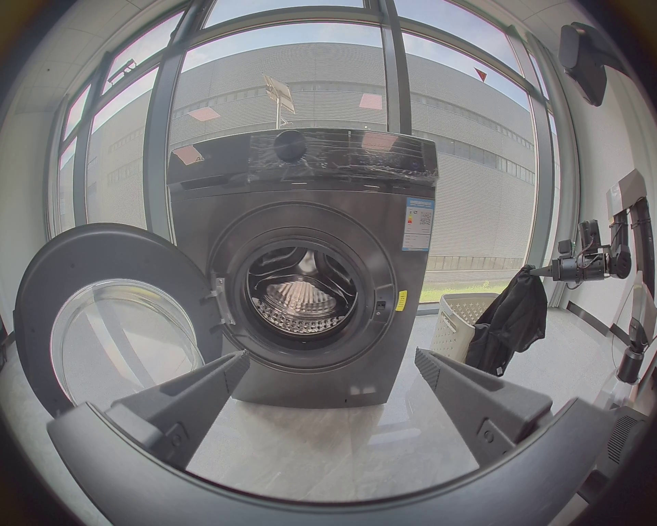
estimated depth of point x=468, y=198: 91.5 centimeters.
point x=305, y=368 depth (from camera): 47.1 centimeters.
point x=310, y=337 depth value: 50.2 centimeters.
